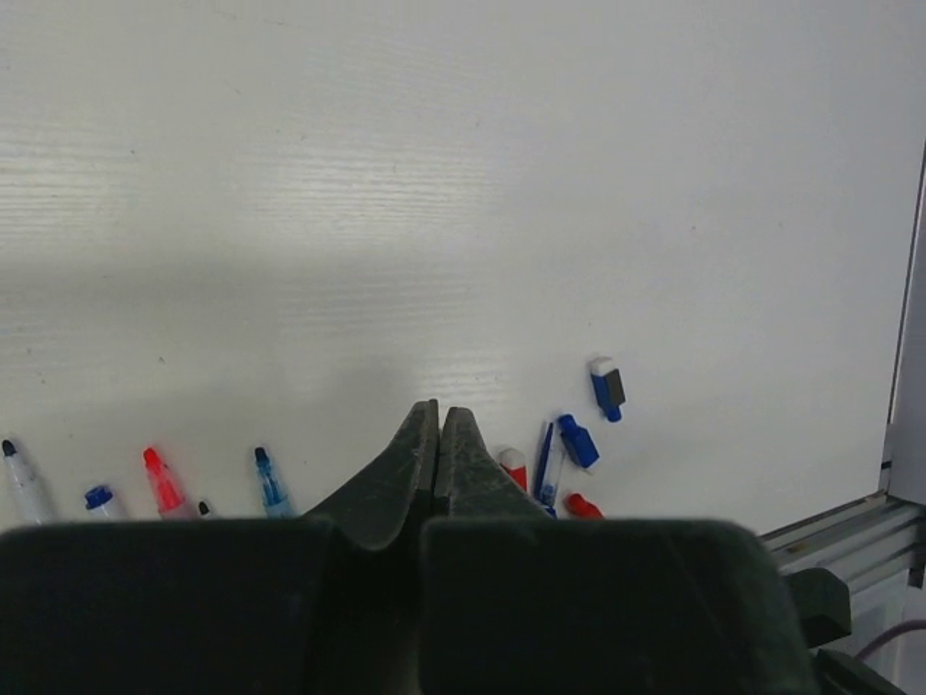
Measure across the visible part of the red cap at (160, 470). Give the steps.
Actual span ≈ 2.6 cm
Endpoints: (153, 447), (173, 508)
Span in pixels = √((173 - 153)² + (508 - 447)²) = 64 px
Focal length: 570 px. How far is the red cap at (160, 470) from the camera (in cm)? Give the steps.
Depth = focal length × actual span / span in pixels = 570 × 2.6 / 64 = 23.2 cm
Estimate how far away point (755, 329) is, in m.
0.410
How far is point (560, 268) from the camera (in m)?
0.315
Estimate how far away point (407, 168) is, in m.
0.263
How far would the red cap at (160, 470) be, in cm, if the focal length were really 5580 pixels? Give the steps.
Depth = focal length × actual span / span in pixels = 5580 × 2.6 / 64 = 226.7 cm
